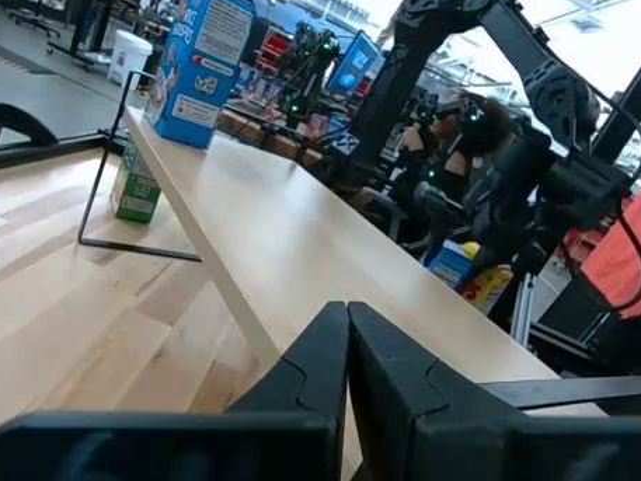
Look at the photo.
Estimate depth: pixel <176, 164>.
Roughly 32.6 centimetres

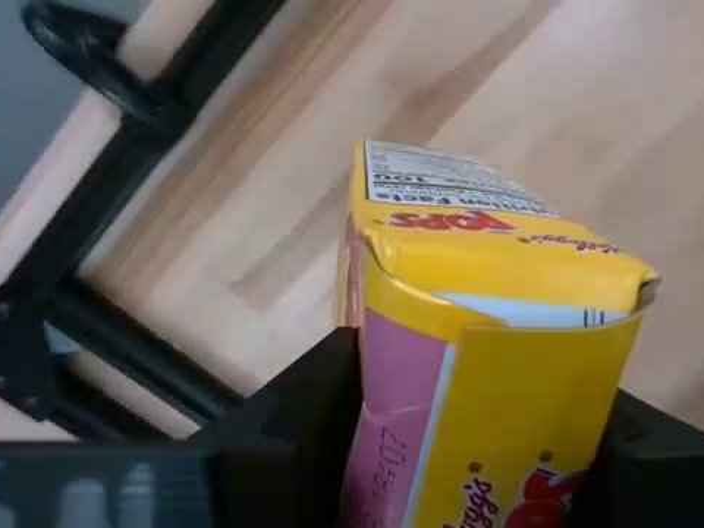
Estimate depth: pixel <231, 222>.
Roughly 26.0 centimetres

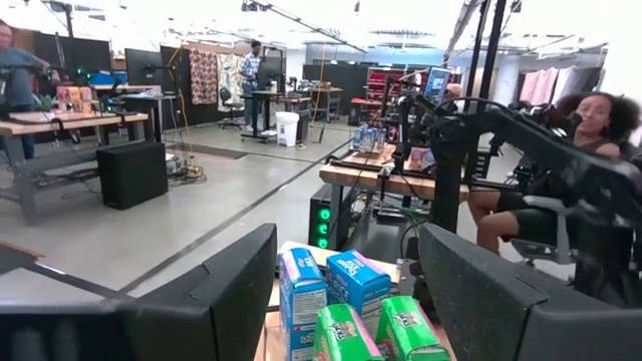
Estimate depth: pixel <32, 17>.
Roughly 368.0 centimetres

